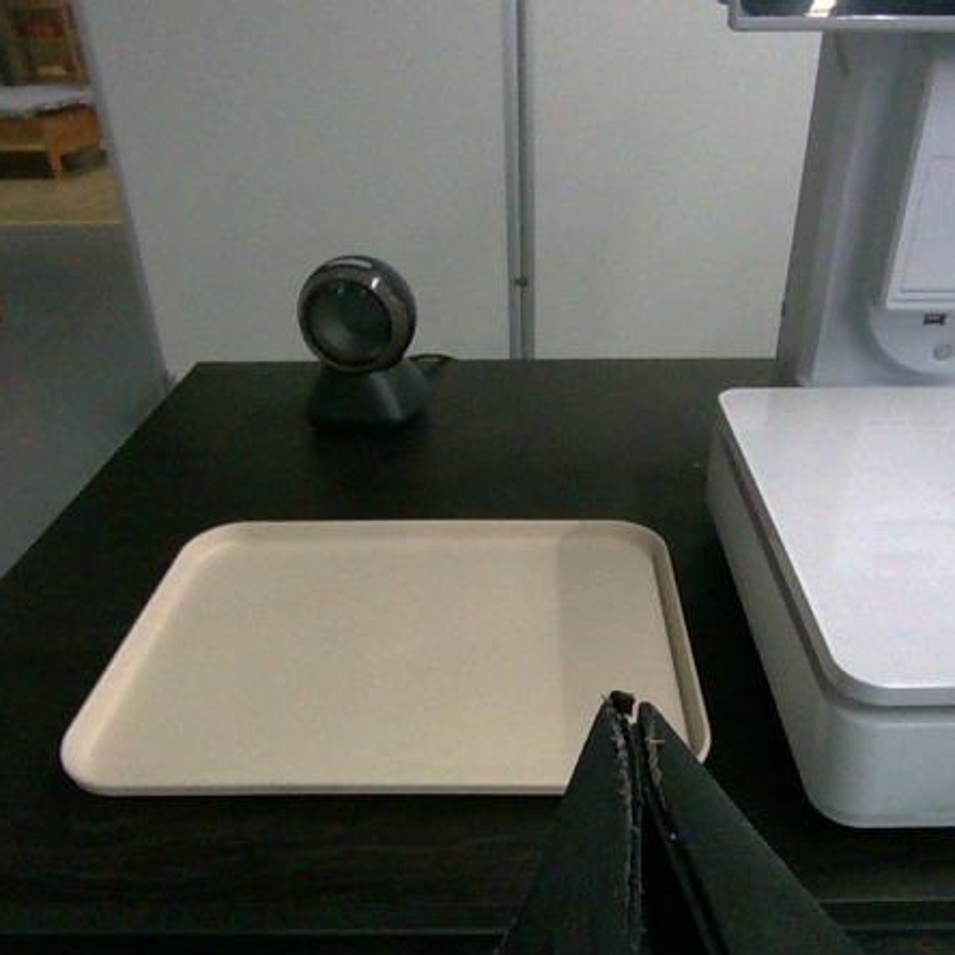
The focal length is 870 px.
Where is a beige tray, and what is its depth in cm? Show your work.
Pixel: (300, 657)
Edge pixels: (115, 657), (689, 657)
Size in the image = 689 - 115 = 574 px
True size ≈ 30.2 cm
Distance from the camera = focal length · true size / size in the image = 870 · 30.2 / 574 = 45.8 cm
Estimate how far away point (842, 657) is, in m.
0.333
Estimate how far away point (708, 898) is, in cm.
7.0
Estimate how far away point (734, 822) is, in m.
0.079
